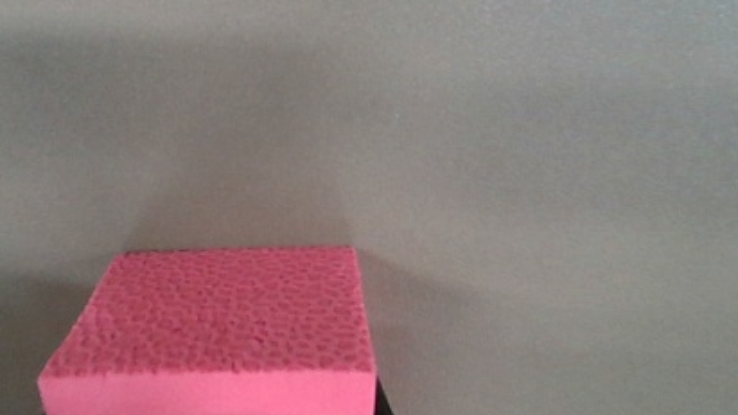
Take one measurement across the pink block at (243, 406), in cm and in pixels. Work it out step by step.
Actual size ≈ 5.4 cm
Opposite edges: (45, 406), (372, 406)
Apparent size = 372 - 45 = 327 px
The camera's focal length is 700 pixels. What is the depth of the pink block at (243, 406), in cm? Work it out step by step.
Distance = focal length * actual size / apparent size = 700 * 5.4 / 327 = 11.6 cm
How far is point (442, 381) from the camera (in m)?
0.178
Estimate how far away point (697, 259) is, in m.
0.165
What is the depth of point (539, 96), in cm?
16.0
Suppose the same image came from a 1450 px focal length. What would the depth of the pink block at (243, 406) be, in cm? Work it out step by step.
Distance = focal length * actual size / apparent size = 1450 * 5.4 / 327 = 23.9 cm
